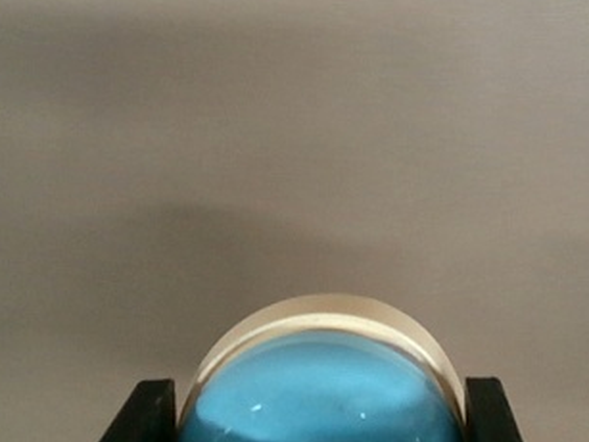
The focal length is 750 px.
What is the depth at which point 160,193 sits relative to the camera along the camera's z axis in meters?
0.272

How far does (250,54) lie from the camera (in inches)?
10.02

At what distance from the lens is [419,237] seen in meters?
0.266

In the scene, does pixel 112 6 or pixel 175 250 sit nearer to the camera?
pixel 112 6

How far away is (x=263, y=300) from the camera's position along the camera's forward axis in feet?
0.918

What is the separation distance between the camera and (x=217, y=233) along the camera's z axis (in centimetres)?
27.4

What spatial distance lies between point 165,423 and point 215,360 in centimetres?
1.6

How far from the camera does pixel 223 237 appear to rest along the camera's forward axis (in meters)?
0.274

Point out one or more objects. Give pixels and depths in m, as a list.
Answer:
- blue bell (315, 425): 0.134 m

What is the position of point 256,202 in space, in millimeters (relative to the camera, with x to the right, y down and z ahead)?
(-13, -7, 269)

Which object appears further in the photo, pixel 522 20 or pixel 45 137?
pixel 45 137

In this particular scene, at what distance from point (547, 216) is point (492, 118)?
41 millimetres

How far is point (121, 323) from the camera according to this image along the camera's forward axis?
0.945 feet

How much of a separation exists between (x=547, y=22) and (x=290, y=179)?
0.105 metres

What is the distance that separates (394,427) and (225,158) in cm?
14.9

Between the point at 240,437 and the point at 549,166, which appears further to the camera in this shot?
the point at 549,166

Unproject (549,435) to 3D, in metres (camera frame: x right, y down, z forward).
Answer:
(0.097, 0.081, 0.283)

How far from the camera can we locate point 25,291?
11.34 inches
